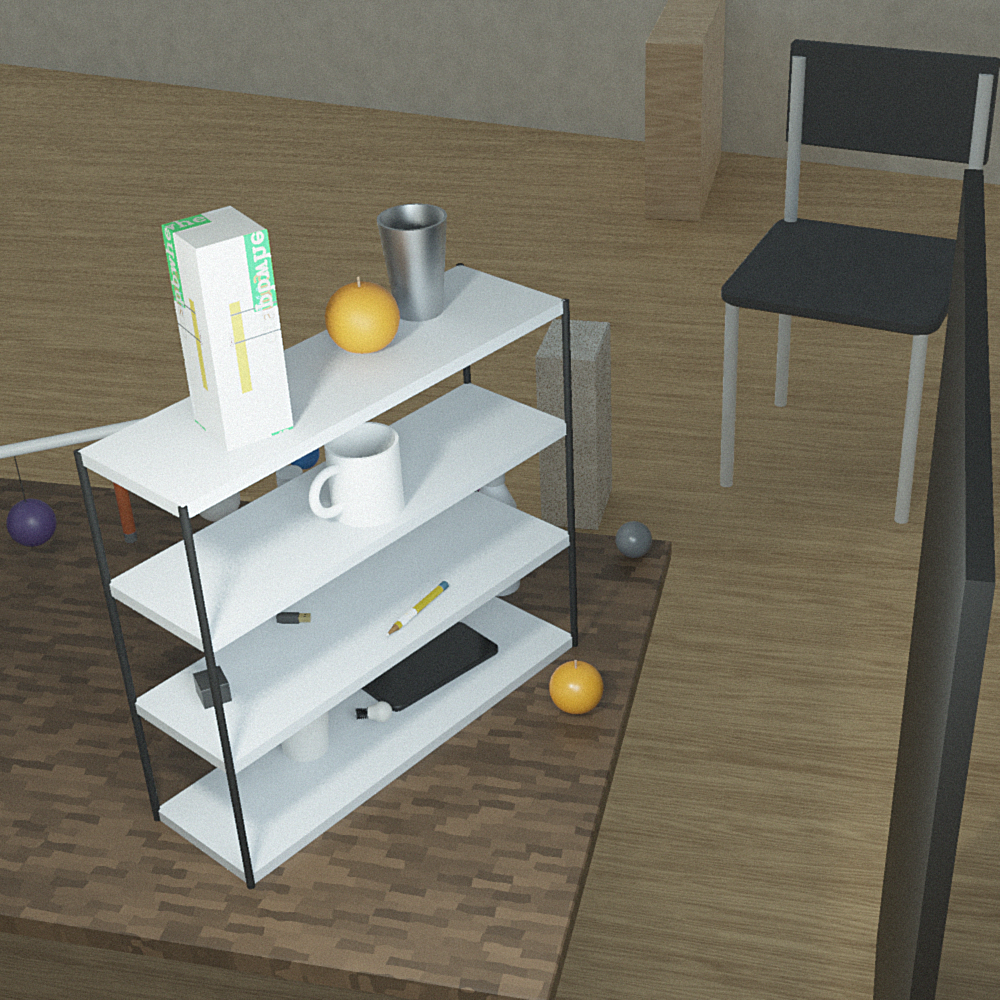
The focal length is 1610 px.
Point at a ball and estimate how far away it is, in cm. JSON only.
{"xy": [633, 539], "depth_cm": 202.0}
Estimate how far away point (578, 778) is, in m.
1.708
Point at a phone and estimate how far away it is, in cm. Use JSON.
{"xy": [431, 666], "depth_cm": 184.6}
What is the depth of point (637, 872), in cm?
252.1
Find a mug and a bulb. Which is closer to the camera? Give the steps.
Mug: at (361, 480), depth ≈ 155.4 cm
Bulb: at (375, 712), depth ≈ 176.7 cm
Comparison: 155.4 < 176.7
Closer: mug
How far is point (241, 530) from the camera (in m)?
1.589
